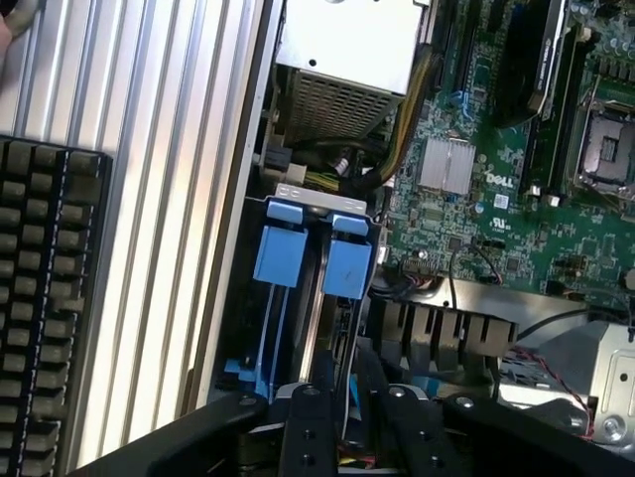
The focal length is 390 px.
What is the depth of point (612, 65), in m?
0.354
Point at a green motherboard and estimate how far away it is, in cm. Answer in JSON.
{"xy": [573, 242], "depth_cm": 36.0}
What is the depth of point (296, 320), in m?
0.213
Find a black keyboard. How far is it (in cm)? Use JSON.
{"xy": [54, 186], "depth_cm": 29.0}
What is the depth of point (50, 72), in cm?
31.8
